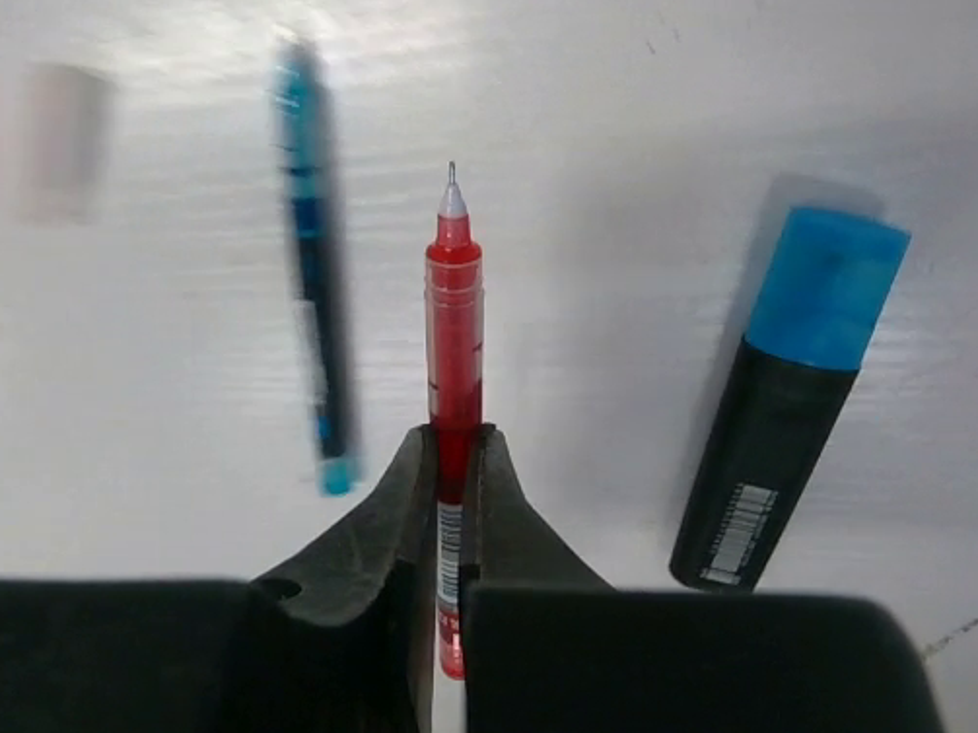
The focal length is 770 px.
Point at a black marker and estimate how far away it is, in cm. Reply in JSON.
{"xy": [835, 265], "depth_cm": 16.5}
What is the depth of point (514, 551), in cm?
8.6
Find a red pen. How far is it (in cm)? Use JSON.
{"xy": [455, 280], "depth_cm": 12.4}
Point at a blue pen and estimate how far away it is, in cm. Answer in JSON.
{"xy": [300, 92], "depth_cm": 17.7}
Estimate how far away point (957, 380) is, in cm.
18.3
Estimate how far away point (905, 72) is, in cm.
15.9
